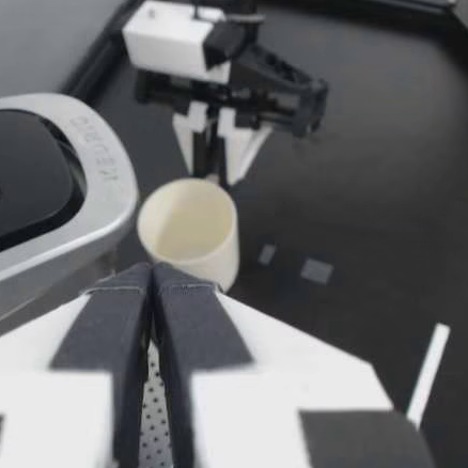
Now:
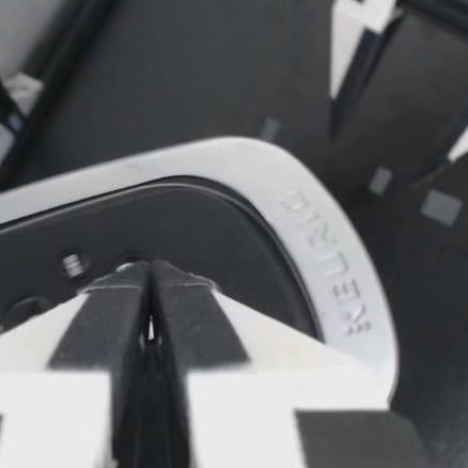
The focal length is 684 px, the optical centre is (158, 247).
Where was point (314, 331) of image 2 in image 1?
[81, 180]
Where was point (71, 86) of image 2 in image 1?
hidden
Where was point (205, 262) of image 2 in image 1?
[15, 142]
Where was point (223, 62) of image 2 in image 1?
[144, 179]
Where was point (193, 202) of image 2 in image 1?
[13, 116]
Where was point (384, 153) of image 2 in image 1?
[269, 234]
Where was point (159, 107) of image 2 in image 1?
hidden
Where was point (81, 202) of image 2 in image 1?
out of view
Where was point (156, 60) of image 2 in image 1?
hidden
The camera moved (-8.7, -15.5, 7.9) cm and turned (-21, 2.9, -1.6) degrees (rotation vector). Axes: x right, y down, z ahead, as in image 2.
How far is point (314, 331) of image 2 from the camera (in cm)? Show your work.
Match in image 1: (81, 180)
Lens distortion: small
Without the rotation = (81, 180) rotated by (21, -2.9, 1.6) degrees = (40, -100)
Disparity in y = -100 − 331 = -431 px
Pixels from centre = -100 − 247 = -347 px
Depth = (focal length × move down − pixels from centre × move ahead) ÷ disparity = (684 × (-15.5) − (-347) × 7.9) ÷ (-431) = (-10602 − (-2741.3)) ÷ (-431) = -7860.7 ÷ (-431) = 18.2 cm
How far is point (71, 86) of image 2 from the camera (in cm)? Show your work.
Match in image 1: hidden, so can't triangulate
Estimated depth ≈ 50.5 cm
